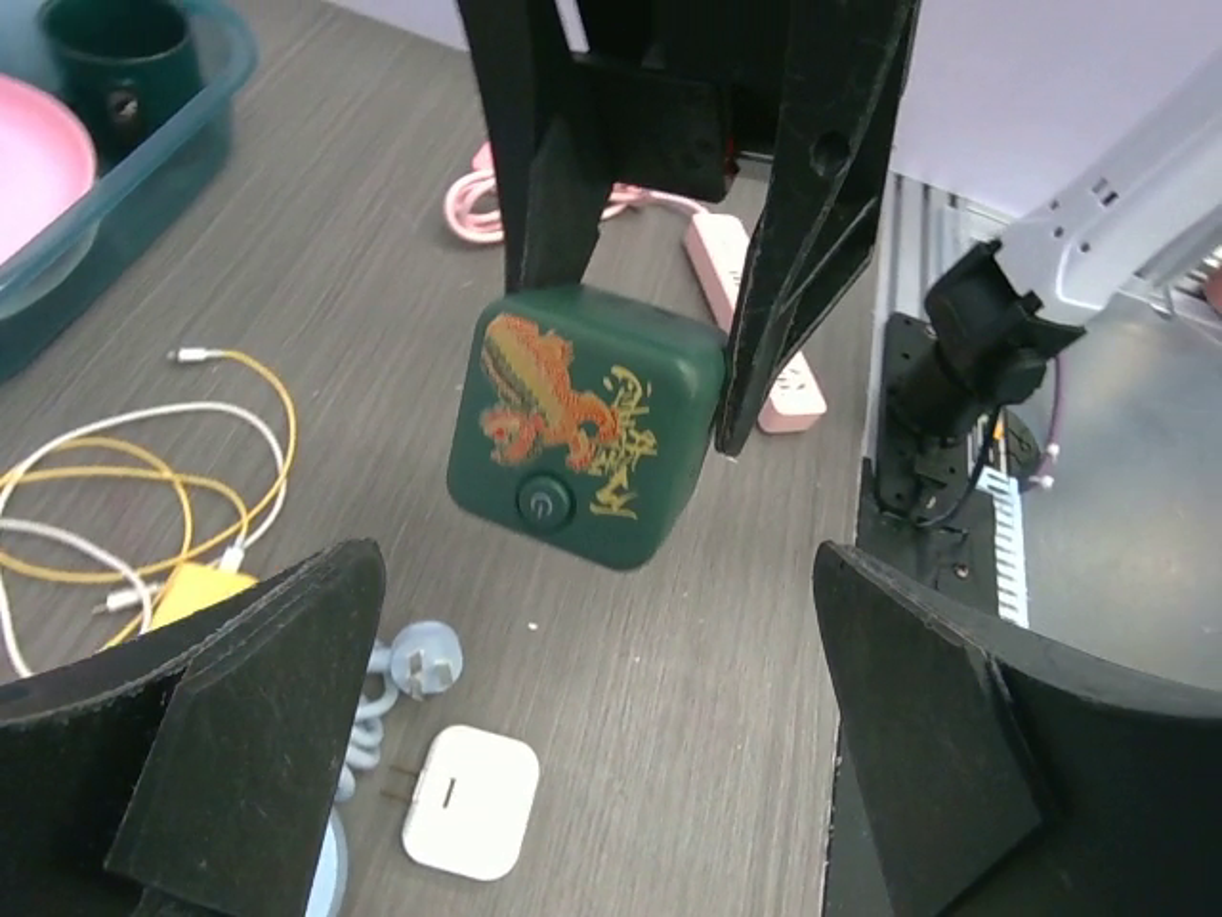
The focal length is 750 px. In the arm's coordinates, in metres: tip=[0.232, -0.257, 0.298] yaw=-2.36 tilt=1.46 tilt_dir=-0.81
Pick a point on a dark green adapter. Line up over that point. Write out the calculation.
Dark green adapter: at (592, 390)
Where the gripper would land: (504, 791)
Offset right in the image: about 0.000 m
Offset up in the image: about 0.040 m
Image right, in the arm's axes = (cos(yaw), sin(yaw)) = (cos(-2.36), sin(-2.36)) = (-0.710, -0.704)
Image up, in the arm's axes = (-sin(yaw), cos(yaw)) = (0.704, -0.710)
Move = offset right * image right + offset up * image up = 0.000 * (-0.710, -0.704) + 0.040 * (0.704, -0.710) = (0.028, -0.028) m
Goal = tip + move = (0.232, -0.257) + (0.028, -0.028) = (0.260, -0.285) m
Distance to move = sqrt(0.028^2 + (-0.028)^2) = 0.040 m
Lined up to begin with (within 0.02 m)? 0.040 >= 0.02, so no
